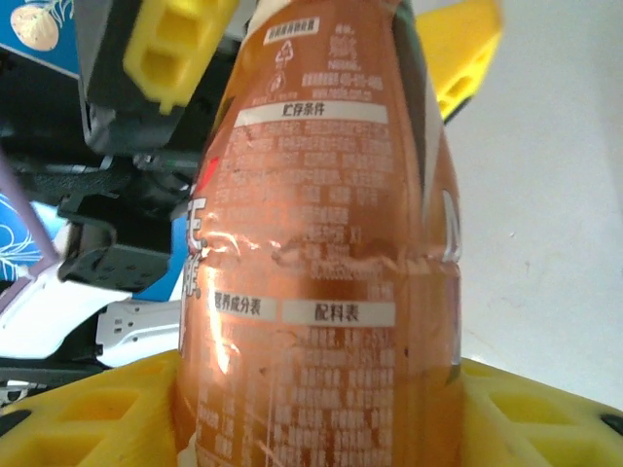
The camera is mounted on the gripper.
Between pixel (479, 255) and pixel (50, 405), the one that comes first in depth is pixel (50, 405).
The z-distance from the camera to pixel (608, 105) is 13.9 in.
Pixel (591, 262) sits 13.3 in from the camera.
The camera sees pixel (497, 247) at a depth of 16.0 in.
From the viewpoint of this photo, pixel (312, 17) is 2.8 in away.
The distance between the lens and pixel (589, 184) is 13.9 in.
